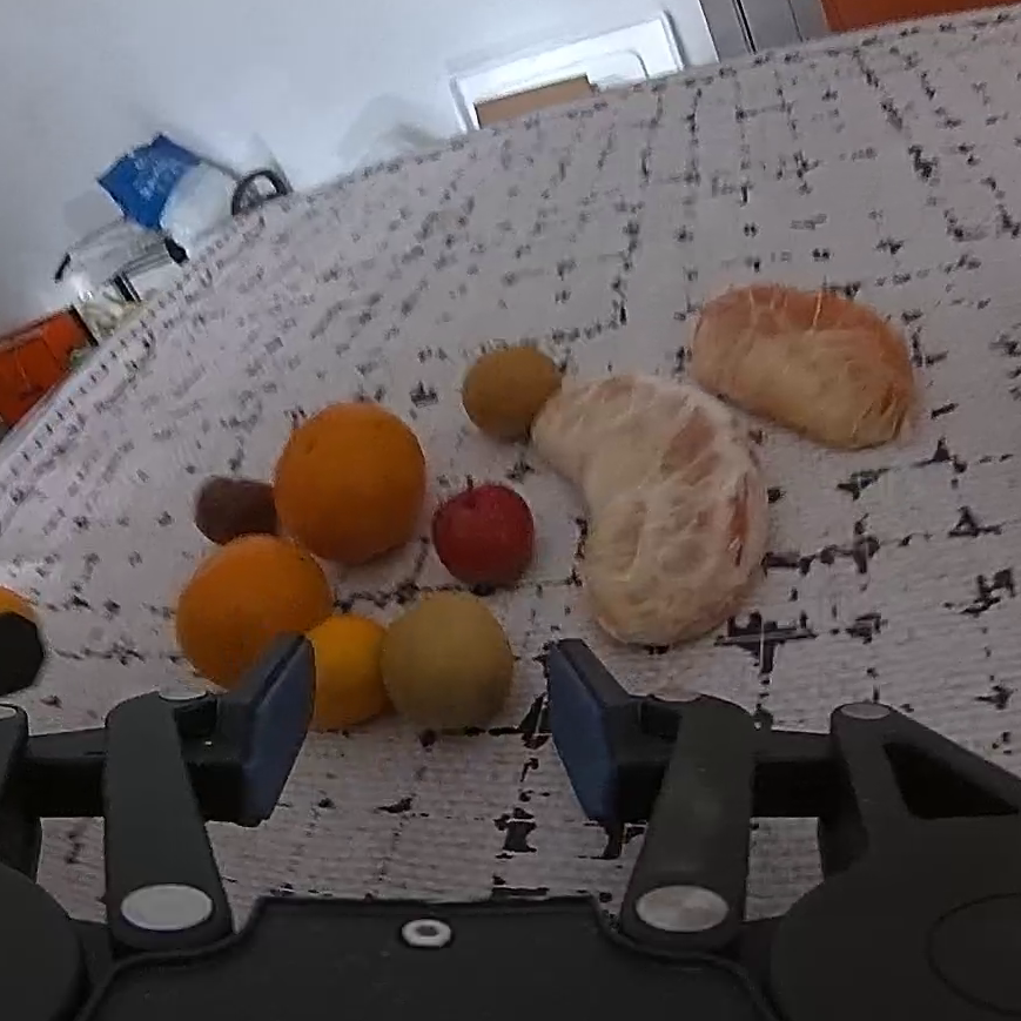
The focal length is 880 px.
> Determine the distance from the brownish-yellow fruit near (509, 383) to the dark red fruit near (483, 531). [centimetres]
5.6 centimetres
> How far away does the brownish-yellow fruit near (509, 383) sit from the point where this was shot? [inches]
9.4 inches
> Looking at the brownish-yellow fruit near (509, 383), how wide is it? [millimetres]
23 millimetres
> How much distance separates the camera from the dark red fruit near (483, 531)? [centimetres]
19.7 centimetres
